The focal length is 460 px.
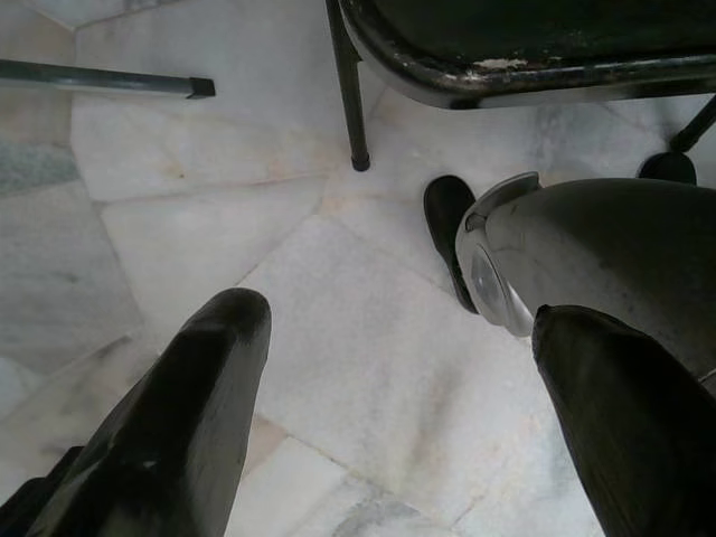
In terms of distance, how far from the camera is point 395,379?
0.66 metres

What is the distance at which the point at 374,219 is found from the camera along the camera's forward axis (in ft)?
2.05

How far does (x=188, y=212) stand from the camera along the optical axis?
0.64 metres

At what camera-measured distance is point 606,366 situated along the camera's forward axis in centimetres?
7.5

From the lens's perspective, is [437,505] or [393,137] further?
[437,505]

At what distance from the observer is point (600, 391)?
0.251ft

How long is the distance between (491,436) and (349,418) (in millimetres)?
208

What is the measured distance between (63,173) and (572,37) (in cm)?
68.9

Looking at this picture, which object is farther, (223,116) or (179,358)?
(223,116)

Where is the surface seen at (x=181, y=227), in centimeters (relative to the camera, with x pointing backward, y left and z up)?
(-64.7, 25.7, 5.5)

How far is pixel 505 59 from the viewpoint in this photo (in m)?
0.19

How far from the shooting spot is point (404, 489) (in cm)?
68.5

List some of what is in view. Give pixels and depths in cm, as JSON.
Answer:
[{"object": "chair leg", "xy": [349, 100], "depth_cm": 48.0}]

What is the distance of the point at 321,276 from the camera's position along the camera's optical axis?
2.109ft

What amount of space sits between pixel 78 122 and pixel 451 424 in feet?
2.23

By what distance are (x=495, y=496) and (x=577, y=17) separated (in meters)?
0.67

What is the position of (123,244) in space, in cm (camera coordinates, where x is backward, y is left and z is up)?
(-65.8, 34.7, 3.2)
